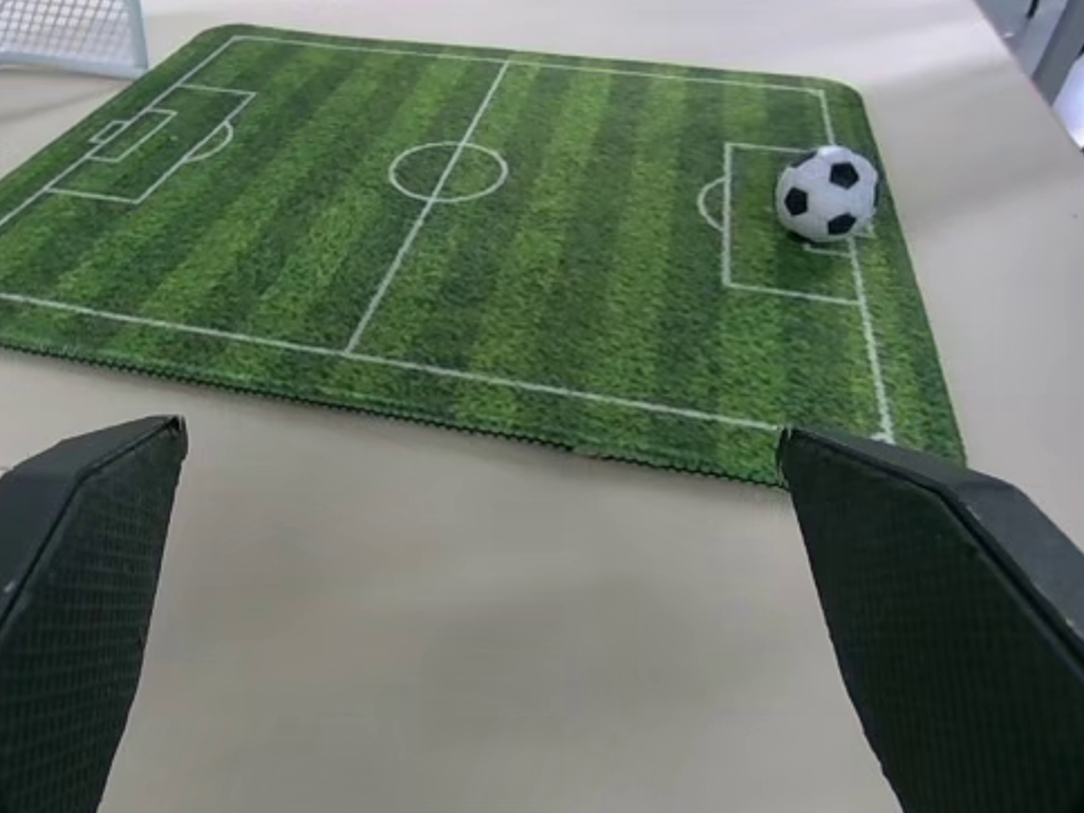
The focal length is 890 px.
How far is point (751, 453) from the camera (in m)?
0.157
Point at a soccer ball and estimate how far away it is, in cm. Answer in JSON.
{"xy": [823, 193], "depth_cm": 20.6}
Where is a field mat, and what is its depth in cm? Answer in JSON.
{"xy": [444, 238], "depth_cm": 21.4}
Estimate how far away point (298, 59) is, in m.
0.309
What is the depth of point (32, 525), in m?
0.069
